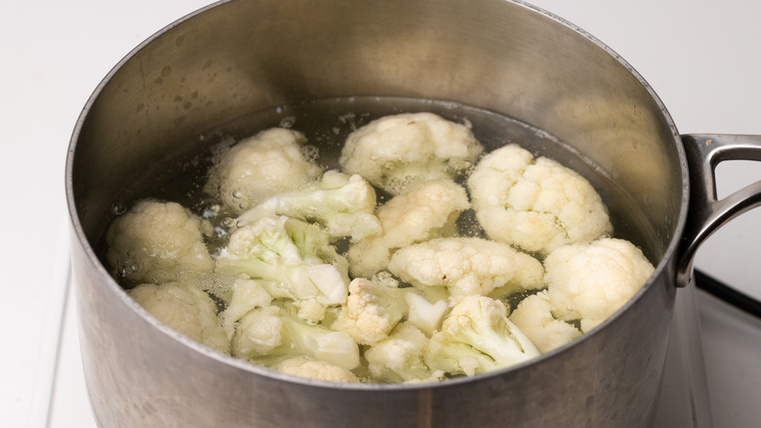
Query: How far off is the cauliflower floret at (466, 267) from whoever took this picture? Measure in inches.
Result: 17.6
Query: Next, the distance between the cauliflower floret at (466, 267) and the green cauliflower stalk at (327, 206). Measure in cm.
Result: 5.6
